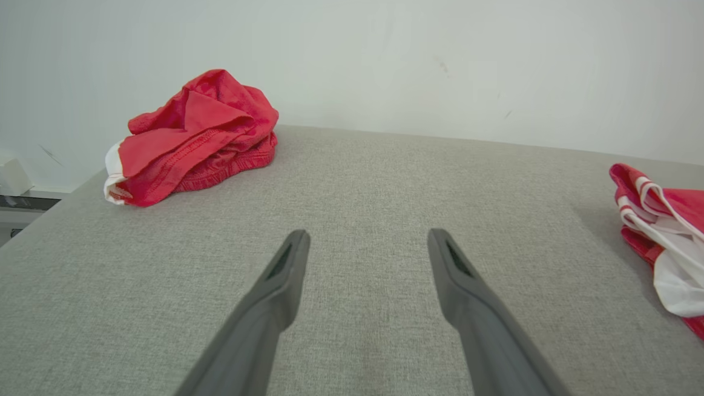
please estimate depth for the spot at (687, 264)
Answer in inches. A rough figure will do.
7 inches
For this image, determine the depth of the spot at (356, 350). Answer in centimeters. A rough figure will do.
17 centimeters
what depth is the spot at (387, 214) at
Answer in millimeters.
261 millimeters
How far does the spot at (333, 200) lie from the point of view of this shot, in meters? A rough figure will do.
0.28 meters
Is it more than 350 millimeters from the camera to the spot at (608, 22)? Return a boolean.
true
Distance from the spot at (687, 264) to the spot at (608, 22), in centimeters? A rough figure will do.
53 centimeters
